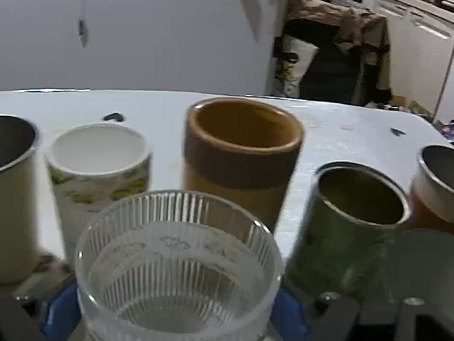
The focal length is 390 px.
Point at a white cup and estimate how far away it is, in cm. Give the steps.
Location: (96, 165)
Edge pixels: (55, 199), (149, 180)
Apparent span = √((149 - 55)² + (199 - 180)²) = 96 px
True span ≈ 5.4 cm
Distance from the camera = focal length · true span / apparent span = 390 · 5.4 / 96 = 21.9 cm
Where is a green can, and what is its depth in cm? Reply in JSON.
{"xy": [361, 205], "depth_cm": 26.2}
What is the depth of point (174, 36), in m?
1.064
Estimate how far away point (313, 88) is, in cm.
117.6
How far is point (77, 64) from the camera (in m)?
1.093
